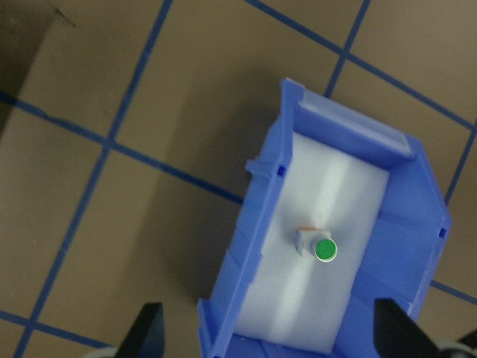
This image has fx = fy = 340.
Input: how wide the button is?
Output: approximately 0.03 m
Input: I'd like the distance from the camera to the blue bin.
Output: approximately 0.33 m
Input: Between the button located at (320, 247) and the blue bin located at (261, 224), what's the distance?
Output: approximately 0.13 m
